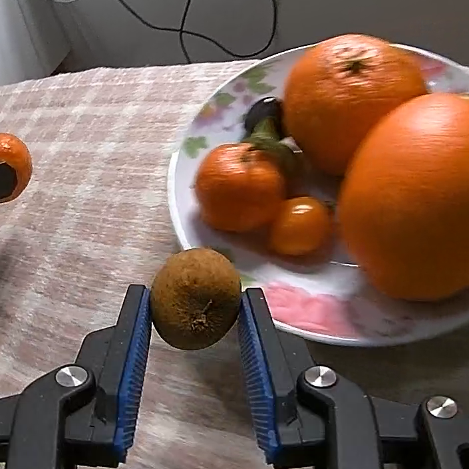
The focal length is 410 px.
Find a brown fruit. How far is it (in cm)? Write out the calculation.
Position in the image: (195, 290)
Edge pixels: (195, 248), (195, 349)
Size in pixels = 349 - 248 = 101 px
Actual size ~ 3.0 cm
Distance = focal length * actual size / size in pixels = 410 * 3.0 / 101 = 12.2 cm
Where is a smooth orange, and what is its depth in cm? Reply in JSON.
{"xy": [428, 187], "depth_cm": 10.4}
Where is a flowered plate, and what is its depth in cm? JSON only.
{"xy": [325, 299], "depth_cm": 14.6}
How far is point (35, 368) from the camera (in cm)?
18.4
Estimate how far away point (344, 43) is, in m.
0.173
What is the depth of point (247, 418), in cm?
14.5
